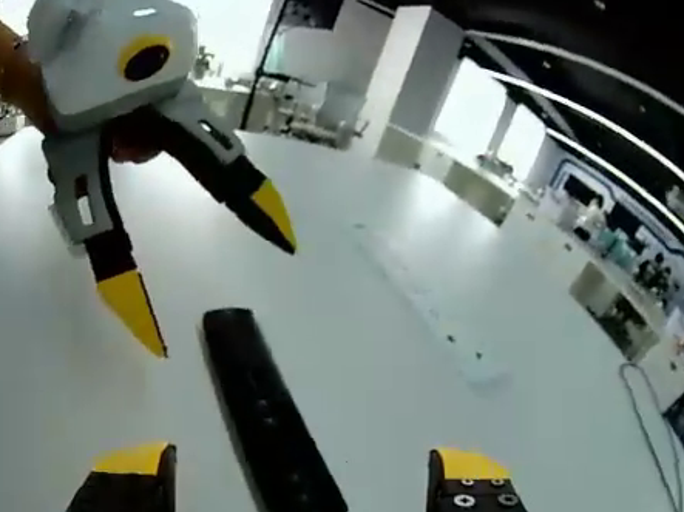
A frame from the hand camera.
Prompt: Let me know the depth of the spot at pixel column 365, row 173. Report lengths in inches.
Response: 27.6 in

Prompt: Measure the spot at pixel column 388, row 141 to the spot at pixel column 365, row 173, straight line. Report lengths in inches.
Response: 123.9 in

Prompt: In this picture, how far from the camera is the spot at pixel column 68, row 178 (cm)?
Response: 11.1 cm

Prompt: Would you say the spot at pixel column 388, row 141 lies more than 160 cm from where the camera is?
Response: Yes

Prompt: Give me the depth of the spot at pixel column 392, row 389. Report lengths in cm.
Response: 21.5 cm

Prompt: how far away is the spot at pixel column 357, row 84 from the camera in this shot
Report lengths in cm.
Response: 381.1 cm

